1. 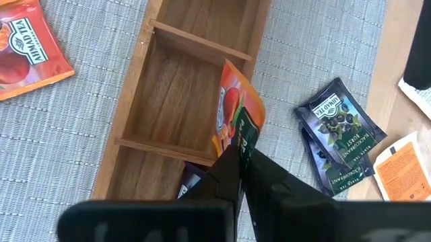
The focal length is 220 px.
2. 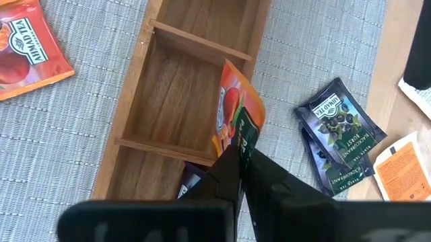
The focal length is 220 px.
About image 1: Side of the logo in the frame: left.
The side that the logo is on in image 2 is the left.
